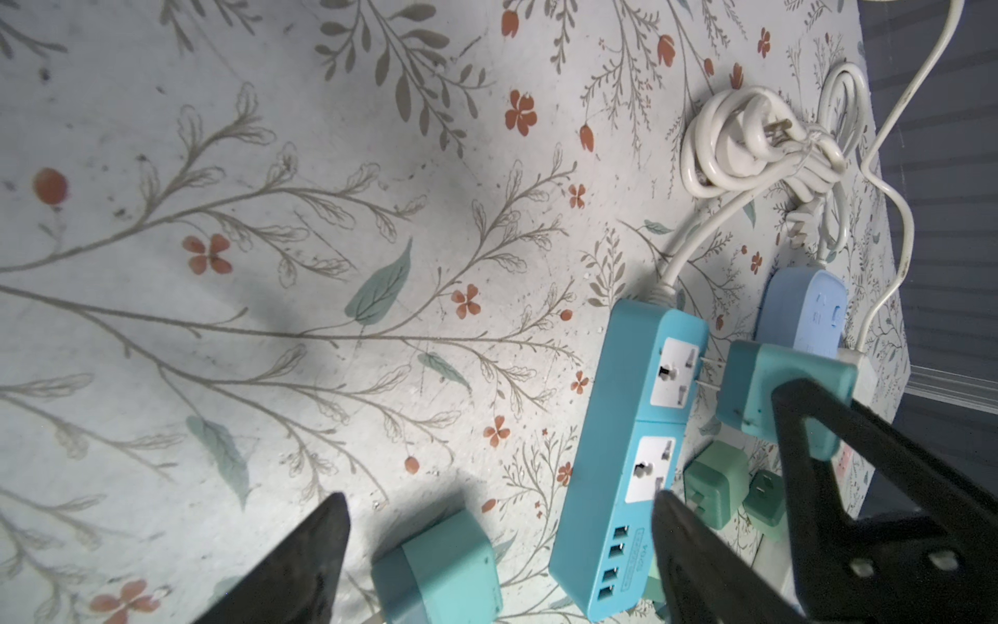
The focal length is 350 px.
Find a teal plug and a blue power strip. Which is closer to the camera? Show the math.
Teal plug: pixel (434, 577), depth: about 13.6 cm
Blue power strip: pixel (642, 397), depth: about 17.7 cm
Comparison: 13.6 < 17.7
Closer: teal plug
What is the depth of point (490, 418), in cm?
16.8
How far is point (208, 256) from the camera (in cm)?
10.5
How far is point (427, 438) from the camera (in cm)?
15.2
